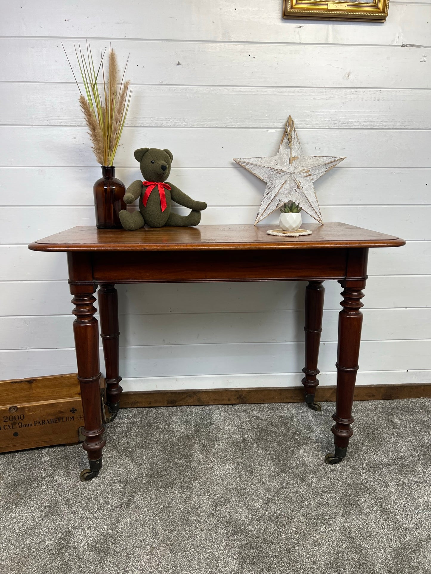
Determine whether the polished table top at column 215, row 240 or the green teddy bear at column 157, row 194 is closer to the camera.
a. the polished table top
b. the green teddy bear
a
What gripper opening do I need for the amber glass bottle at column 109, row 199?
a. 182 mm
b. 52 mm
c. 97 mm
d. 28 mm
c
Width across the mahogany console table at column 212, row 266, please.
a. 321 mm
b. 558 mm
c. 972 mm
c
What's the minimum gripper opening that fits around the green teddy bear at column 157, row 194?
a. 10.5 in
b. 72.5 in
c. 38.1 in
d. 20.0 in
a
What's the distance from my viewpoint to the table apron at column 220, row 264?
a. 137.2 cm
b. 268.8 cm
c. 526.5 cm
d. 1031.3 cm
a
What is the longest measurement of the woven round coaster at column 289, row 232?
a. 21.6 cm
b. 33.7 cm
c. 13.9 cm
c
